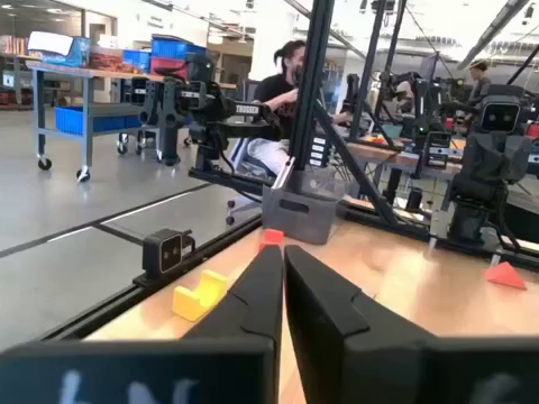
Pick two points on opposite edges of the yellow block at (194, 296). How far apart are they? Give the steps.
True size ≈ 6.6 cm
Endpoints: (174, 312), (222, 276)
Size in pixels = sqrt((222 - 174)^2 + (312 - 276)^2) = 60 px
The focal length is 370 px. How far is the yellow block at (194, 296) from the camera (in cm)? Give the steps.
Depth = focal length * true size / size in pixels = 370 * 6.6 / 60 = 40.7 cm
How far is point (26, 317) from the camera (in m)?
1.62
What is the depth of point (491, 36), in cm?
379.7
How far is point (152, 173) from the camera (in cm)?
394.4
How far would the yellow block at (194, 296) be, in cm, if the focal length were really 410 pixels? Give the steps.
Depth = focal length * true size / size in pixels = 410 * 6.6 / 60 = 45.1 cm
